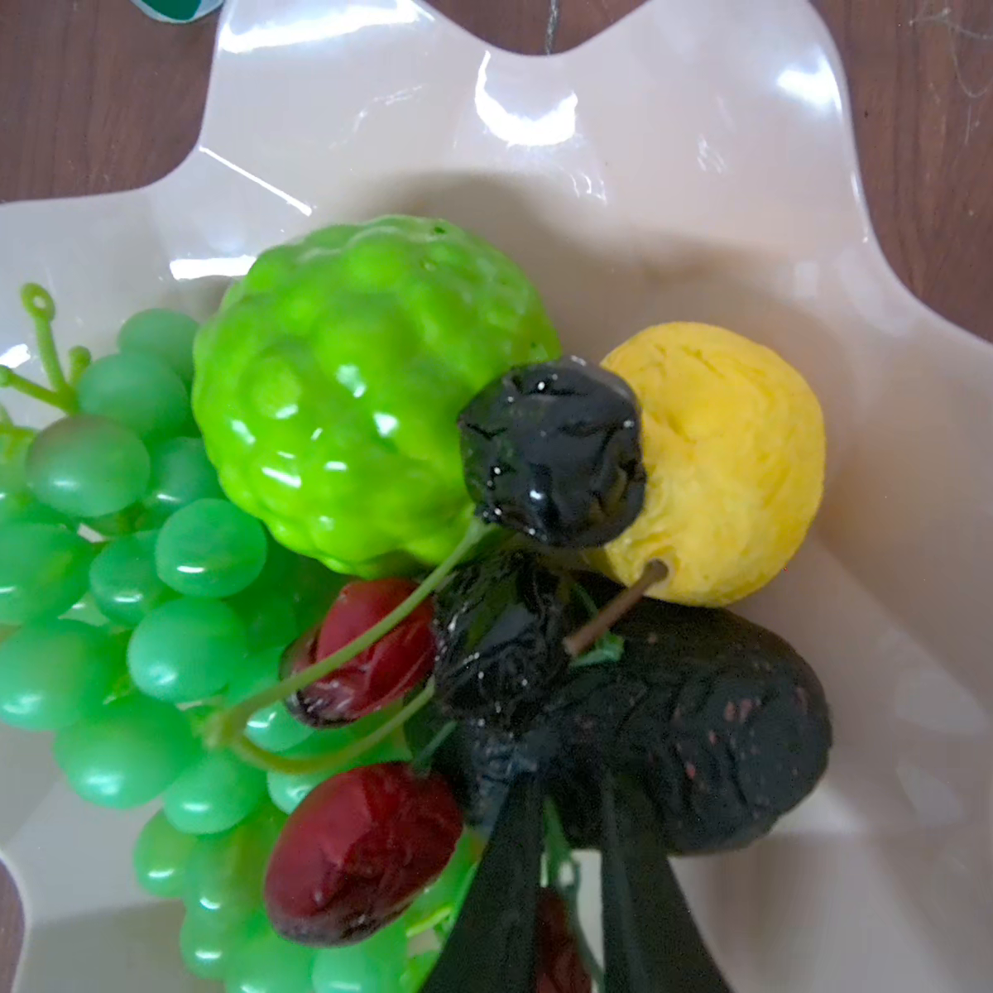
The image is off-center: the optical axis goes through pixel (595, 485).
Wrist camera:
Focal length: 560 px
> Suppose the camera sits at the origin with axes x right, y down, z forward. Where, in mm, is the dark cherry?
(-3, -4, 76)
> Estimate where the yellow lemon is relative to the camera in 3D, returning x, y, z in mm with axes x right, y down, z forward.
(25, -4, 91)
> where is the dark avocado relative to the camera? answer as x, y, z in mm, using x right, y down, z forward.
(24, 39, 97)
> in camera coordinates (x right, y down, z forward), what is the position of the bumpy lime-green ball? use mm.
(-35, -15, 91)
